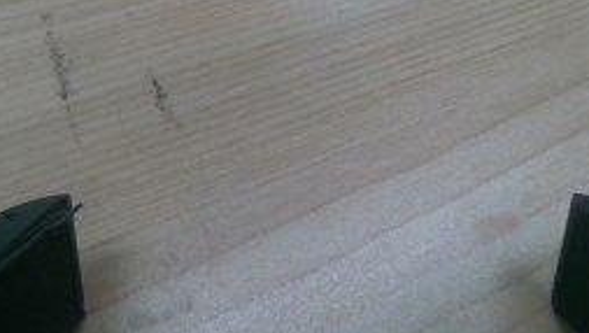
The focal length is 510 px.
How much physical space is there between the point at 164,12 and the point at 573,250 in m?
0.107

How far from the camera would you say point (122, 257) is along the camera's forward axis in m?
0.100

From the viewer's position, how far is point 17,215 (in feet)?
0.244

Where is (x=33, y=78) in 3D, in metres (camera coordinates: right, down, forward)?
(-0.064, -0.022, 0.120)

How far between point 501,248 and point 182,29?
91 mm

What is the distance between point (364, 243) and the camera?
0.342 ft

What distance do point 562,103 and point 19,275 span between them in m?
0.120

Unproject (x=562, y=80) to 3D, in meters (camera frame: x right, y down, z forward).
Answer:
(0.064, -0.021, 0.127)

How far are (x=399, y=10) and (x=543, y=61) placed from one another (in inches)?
1.48

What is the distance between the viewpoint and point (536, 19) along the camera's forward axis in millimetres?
136

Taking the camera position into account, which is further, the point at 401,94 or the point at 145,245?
the point at 401,94

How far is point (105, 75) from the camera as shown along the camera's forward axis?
0.399ft

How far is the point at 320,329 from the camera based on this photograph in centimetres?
9.6

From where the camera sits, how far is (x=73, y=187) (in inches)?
4.21

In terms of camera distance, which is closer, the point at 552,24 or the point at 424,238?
the point at 424,238

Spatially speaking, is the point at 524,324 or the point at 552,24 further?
the point at 552,24

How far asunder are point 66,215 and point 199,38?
0.214 feet

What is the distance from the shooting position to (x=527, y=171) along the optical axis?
0.375 ft

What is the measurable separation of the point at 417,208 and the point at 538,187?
0.027m

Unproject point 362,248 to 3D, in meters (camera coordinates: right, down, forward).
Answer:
(0.014, 0.017, 0.104)

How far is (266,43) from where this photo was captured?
128 millimetres
